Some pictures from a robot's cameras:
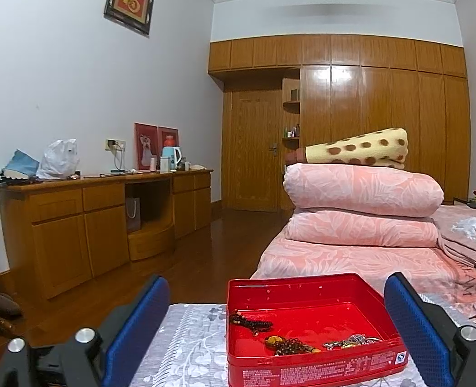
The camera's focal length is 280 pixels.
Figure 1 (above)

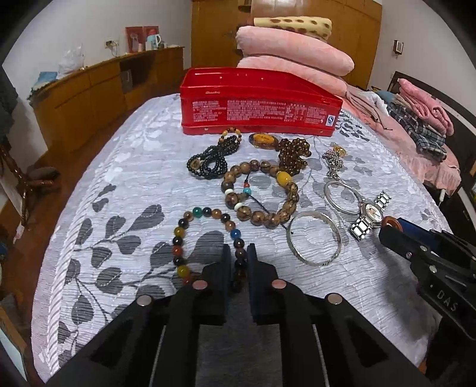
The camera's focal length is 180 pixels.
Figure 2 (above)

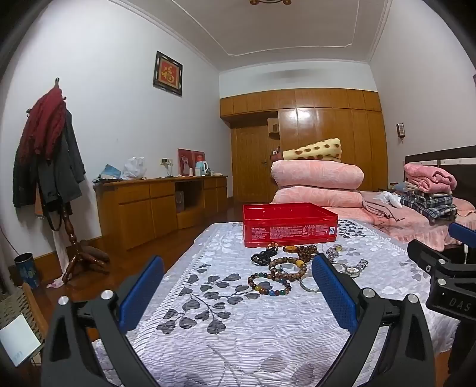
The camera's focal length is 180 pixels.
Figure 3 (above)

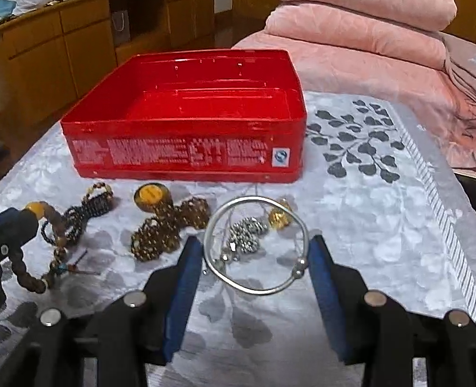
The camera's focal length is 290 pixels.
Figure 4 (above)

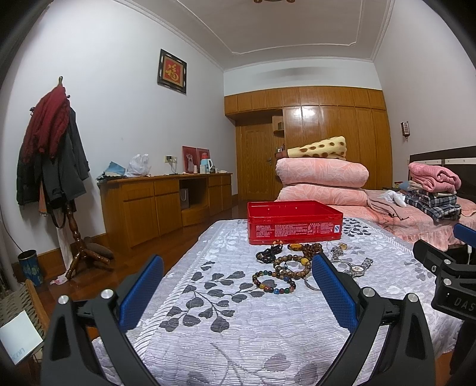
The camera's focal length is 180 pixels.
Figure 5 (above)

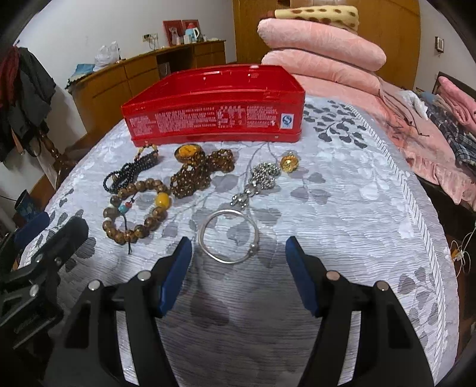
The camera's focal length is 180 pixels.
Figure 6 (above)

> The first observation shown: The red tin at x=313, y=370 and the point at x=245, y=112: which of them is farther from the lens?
the point at x=245, y=112
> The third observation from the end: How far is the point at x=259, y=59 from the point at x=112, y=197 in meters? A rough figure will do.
0.3 m
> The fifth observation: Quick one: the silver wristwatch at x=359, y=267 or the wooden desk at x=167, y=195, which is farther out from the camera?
the wooden desk
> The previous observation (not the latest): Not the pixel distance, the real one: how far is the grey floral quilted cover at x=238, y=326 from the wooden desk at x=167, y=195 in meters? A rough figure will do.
1.8 m
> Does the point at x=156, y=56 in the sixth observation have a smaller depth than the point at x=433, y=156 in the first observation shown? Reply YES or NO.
YES
